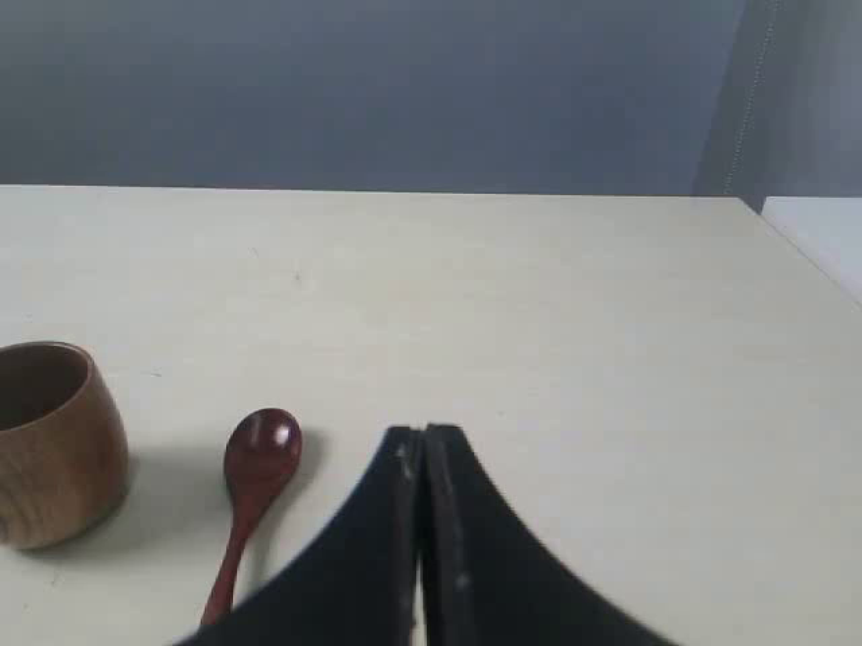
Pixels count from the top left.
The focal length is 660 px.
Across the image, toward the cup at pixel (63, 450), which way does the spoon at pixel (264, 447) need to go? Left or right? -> left
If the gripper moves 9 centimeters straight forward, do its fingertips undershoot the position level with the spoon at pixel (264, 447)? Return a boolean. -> True
